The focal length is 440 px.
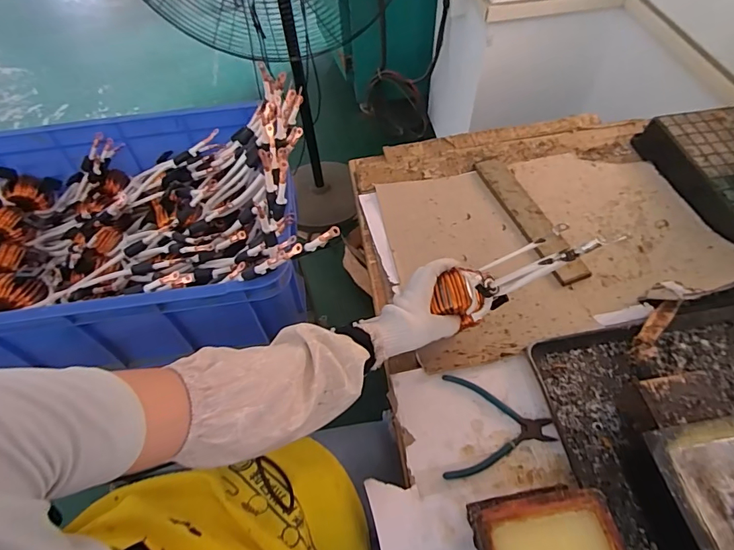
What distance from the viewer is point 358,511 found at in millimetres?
567

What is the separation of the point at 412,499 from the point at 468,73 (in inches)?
67.08

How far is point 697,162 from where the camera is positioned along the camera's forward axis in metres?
0.78

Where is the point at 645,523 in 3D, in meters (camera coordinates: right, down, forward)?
(0.315, 0.281, 0.496)

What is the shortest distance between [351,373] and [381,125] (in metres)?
2.02

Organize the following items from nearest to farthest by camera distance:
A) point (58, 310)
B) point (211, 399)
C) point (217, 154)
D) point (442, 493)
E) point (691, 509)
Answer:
1. point (211, 399)
2. point (691, 509)
3. point (442, 493)
4. point (58, 310)
5. point (217, 154)

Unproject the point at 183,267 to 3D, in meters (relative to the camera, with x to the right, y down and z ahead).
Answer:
(-0.287, -0.012, 0.688)

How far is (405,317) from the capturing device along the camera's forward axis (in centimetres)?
56.2

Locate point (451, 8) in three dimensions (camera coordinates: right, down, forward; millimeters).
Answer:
(277, -874, 1442)

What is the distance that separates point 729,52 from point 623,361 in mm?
857

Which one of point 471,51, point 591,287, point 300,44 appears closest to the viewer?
point 591,287

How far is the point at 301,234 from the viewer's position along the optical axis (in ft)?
6.19

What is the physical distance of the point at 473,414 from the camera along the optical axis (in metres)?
0.57

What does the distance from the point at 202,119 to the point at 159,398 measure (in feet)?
2.22

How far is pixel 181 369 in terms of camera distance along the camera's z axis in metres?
0.36

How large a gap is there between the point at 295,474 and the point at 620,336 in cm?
47.7

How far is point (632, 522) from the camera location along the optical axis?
1.619 ft

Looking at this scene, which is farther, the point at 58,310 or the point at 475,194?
the point at 475,194

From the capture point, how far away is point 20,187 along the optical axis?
0.85 metres

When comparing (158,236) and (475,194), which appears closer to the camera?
(158,236)

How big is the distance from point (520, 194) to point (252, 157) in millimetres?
489

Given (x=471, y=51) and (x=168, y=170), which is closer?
(x=168, y=170)

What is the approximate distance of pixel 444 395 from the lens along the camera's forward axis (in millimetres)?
588
